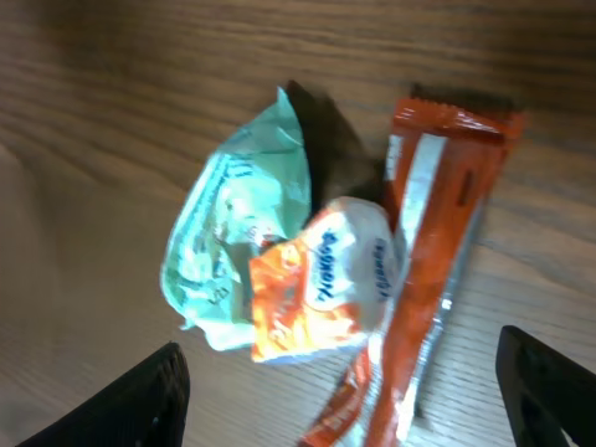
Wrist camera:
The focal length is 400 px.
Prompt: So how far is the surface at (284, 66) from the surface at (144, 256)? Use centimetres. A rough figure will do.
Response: They're about 14cm apart.

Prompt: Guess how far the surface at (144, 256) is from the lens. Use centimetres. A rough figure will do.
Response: The surface at (144, 256) sits about 26cm away.

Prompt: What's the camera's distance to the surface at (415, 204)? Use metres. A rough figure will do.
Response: Somewhere near 0.15m.

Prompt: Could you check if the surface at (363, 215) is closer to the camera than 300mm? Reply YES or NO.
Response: YES.

